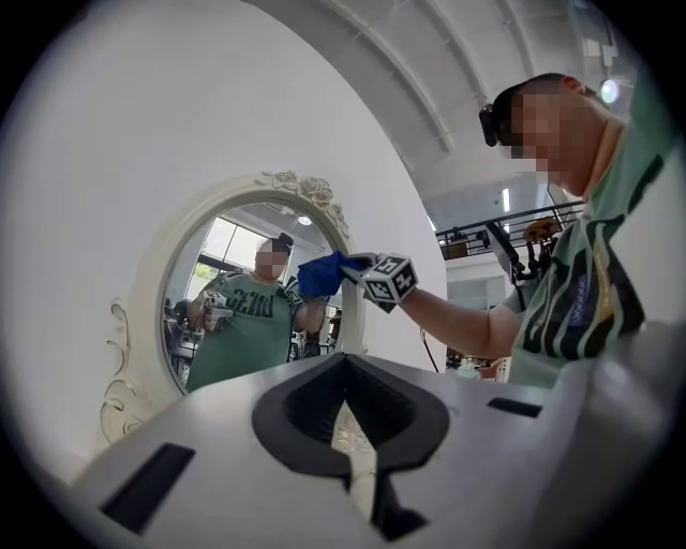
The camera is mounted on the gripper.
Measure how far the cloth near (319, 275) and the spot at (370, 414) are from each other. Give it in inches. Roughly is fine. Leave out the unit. 13
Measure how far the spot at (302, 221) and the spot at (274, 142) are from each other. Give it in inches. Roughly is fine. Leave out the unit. 10
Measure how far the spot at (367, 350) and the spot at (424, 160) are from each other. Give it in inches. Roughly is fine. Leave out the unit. 214
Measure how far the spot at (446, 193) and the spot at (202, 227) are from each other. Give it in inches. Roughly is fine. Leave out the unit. 225
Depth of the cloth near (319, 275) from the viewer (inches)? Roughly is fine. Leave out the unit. 16
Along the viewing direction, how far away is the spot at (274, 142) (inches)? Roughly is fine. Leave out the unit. 15
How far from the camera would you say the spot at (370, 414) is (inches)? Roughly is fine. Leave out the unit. 3
